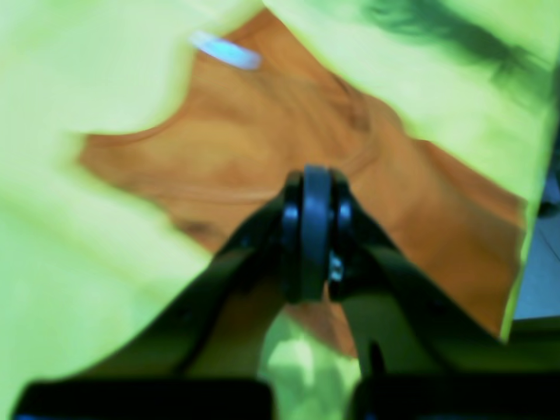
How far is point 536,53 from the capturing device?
0.316 m

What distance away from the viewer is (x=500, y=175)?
0.240 meters

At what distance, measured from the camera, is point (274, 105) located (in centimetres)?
23.4

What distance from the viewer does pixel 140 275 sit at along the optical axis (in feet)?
0.577

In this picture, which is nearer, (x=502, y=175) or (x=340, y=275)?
(x=340, y=275)

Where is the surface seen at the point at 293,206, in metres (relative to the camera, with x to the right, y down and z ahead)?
(0.004, -0.001, 0.098)

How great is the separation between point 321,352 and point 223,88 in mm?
185

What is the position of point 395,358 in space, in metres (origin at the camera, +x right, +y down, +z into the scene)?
(0.024, 0.031, 0.064)

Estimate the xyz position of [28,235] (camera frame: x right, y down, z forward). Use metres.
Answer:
(-0.130, 0.013, 0.176)

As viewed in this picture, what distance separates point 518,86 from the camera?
29.1cm

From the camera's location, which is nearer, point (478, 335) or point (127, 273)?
point (478, 335)

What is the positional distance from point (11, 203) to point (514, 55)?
0.437 meters

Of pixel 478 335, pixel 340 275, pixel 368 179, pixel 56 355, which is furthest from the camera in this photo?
pixel 368 179

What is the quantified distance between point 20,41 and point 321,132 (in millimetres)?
203

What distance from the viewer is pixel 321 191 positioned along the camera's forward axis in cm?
9.9

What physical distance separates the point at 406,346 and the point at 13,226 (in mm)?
201

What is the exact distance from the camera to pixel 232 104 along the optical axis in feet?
0.748

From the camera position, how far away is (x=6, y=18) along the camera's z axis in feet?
0.729

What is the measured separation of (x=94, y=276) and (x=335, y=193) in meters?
0.140

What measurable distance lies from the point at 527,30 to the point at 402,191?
0.294 meters

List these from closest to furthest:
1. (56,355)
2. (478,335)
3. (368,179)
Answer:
(478,335)
(56,355)
(368,179)

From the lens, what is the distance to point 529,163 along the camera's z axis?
25.3 cm
